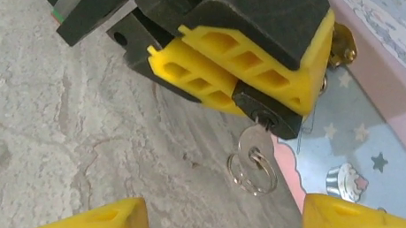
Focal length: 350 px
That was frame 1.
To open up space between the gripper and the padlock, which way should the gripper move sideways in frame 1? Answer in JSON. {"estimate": "left"}
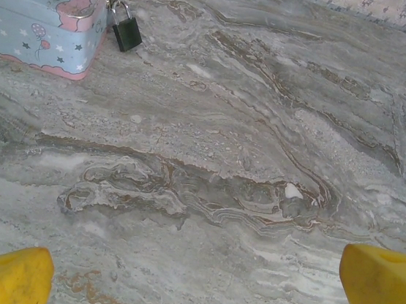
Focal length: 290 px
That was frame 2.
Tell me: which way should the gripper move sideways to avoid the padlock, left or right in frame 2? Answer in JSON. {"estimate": "right"}
